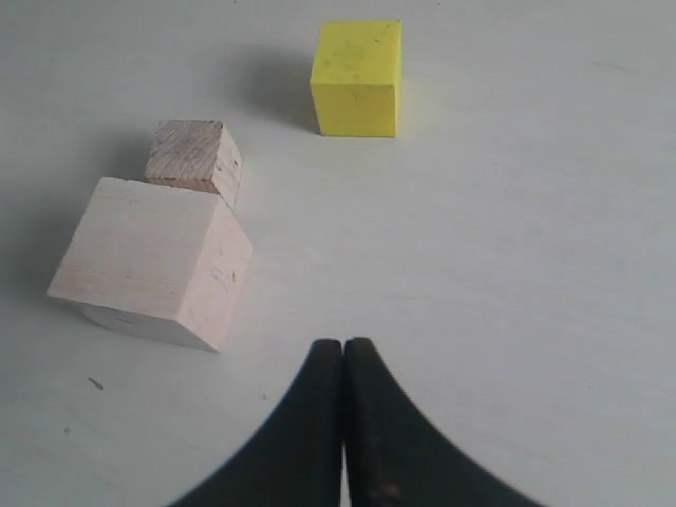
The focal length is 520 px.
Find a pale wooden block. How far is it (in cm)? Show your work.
Position in the image: (153, 266)
Edge pixels: (74, 233), (240, 286)
Size in the image = sqrt((240 - 74)**2 + (286 - 233)**2) = 174 px
Real size ~ 10.8 cm
Depth = focal length * real size / size in the image = 520 * 10.8 / 174 = 32.3 cm
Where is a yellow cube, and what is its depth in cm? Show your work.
Position in the image: (355, 81)
Edge pixels: (355, 21), (355, 135)
Size in the image = 135 - 21 = 114 px
Real size ~ 8.3 cm
Depth = focal length * real size / size in the image = 520 * 8.3 / 114 = 37.9 cm
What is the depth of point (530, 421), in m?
0.311
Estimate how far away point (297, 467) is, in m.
0.068
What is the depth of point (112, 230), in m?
0.309
